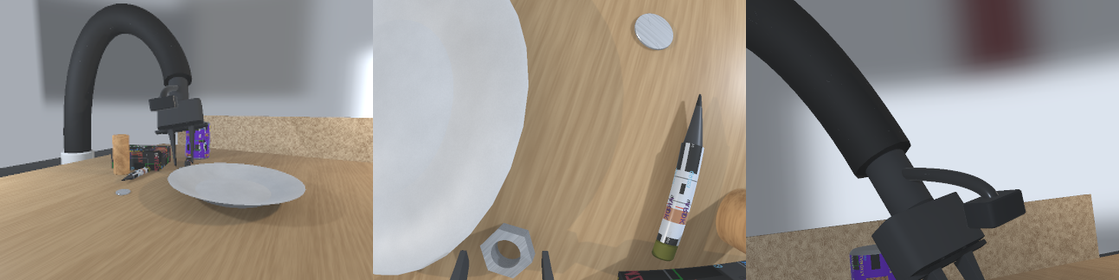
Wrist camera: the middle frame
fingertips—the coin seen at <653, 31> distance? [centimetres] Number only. 15.2
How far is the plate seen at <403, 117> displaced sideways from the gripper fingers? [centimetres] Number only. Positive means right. -6.8
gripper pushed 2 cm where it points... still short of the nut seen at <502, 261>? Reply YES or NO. NO
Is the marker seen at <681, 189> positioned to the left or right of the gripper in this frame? right
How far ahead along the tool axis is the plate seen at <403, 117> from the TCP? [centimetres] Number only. 6.4
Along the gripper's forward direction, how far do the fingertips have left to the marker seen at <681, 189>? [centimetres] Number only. 1.0
